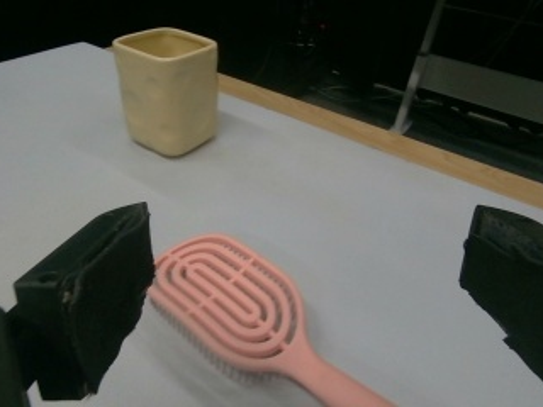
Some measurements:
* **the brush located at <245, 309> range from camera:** 24 cm
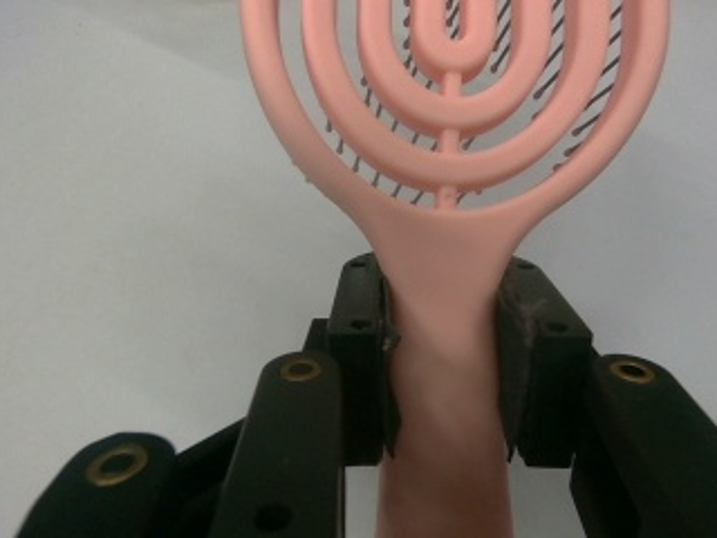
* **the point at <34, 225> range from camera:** 20 cm
